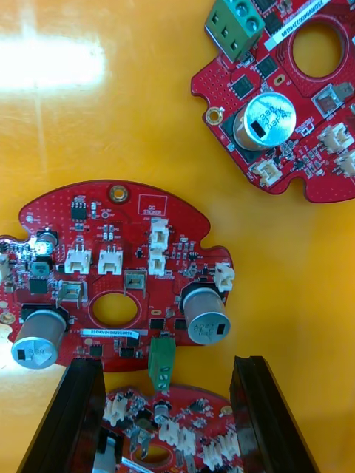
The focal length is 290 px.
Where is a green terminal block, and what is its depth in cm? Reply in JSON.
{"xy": [162, 355], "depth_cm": 12.1}
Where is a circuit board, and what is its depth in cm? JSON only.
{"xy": [312, 151], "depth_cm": 10.3}
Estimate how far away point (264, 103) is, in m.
0.09
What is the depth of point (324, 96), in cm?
10.0
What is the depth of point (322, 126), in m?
0.10
